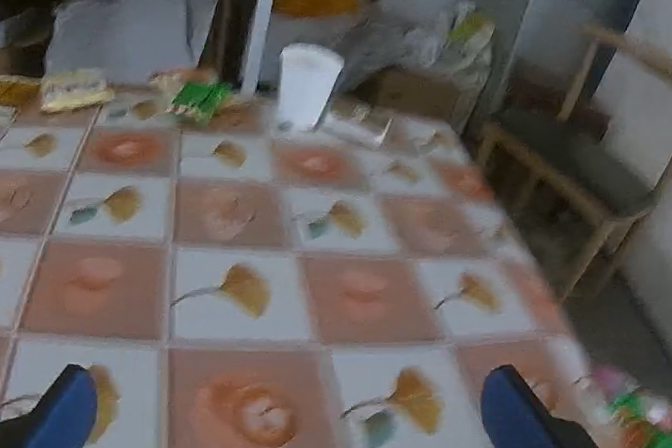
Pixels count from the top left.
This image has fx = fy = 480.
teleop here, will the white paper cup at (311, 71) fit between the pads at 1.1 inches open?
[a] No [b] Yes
a
